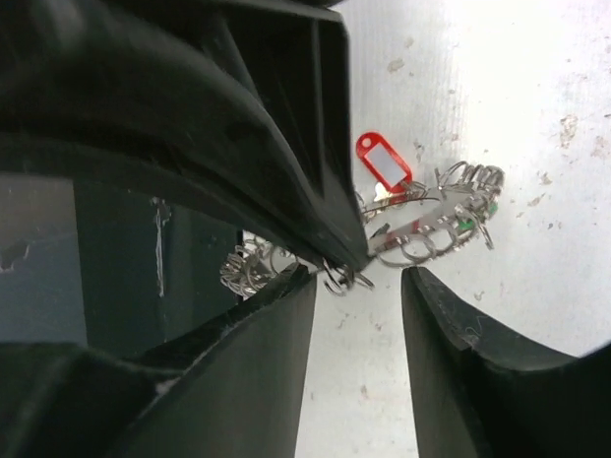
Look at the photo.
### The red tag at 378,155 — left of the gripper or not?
nope

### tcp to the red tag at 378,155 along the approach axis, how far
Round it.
approx. 15 centimeters

